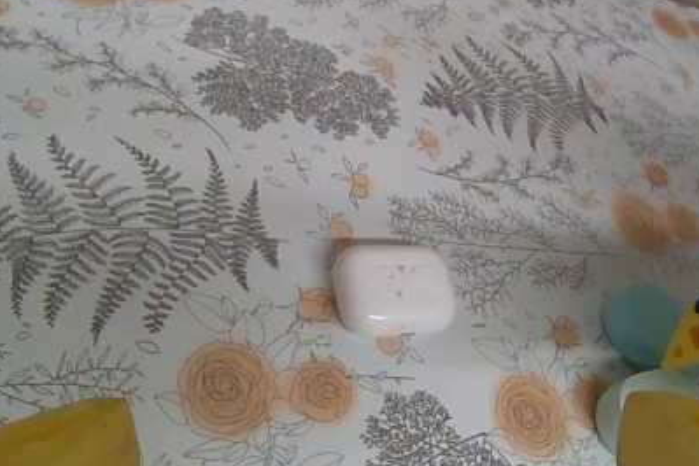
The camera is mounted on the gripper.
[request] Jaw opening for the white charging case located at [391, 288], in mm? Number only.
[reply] 56
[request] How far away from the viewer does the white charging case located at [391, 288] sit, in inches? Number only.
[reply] 12.3
